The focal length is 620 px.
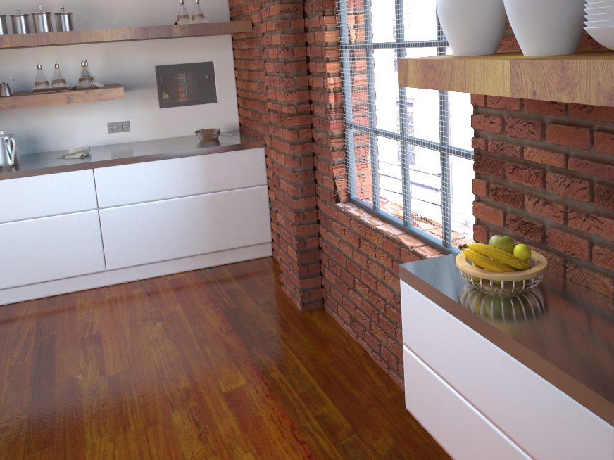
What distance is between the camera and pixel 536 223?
1795 millimetres

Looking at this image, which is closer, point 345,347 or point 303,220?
point 345,347

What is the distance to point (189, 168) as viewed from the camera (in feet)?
13.9

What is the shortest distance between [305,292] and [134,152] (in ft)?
5.24

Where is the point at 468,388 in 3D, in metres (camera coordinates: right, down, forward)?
(0.41, 0.40, 1.65)

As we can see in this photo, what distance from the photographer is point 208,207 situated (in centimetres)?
435

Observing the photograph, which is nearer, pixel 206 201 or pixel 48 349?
pixel 48 349

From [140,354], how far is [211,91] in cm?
231

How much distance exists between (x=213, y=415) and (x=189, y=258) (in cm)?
180

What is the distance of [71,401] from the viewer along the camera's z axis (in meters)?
2.93

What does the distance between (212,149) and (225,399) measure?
1.91 metres

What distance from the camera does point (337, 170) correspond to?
3.21m

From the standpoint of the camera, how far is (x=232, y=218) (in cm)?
442

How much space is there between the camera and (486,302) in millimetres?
1601

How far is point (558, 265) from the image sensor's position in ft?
5.70

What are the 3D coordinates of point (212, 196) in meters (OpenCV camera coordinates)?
(-0.66, -0.23, 4.33)

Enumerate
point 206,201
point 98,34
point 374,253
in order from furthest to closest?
point 206,201
point 98,34
point 374,253

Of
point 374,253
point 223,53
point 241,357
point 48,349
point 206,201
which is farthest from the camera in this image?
point 223,53

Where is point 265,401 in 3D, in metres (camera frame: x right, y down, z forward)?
(-0.18, 0.75, 2.83)

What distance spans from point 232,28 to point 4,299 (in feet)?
7.65

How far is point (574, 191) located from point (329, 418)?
151 centimetres

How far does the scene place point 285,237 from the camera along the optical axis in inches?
147
